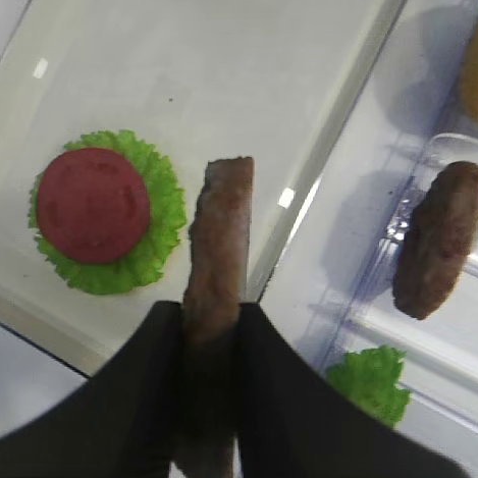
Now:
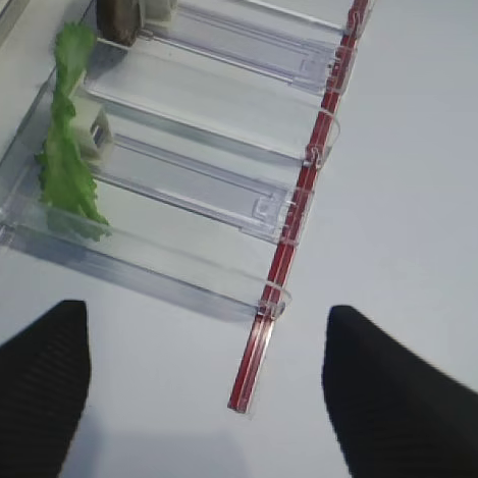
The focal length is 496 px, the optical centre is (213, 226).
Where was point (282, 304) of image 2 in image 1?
out of view
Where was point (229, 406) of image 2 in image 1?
out of view
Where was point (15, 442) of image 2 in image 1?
on the gripper
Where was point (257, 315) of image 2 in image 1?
out of view
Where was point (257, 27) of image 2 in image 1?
out of view
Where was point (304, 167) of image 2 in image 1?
out of view
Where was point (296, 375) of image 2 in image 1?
out of view
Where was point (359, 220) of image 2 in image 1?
out of view
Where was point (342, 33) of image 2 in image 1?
out of view
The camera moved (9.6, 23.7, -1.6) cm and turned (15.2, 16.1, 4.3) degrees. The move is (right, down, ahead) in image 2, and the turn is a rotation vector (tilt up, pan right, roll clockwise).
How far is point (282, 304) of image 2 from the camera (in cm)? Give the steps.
In image 1: out of view, so can't triangulate
Estimated depth ~ 29.2 cm
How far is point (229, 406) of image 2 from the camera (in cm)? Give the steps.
In image 1: out of view, so can't triangulate
Estimated depth ~ 26.9 cm
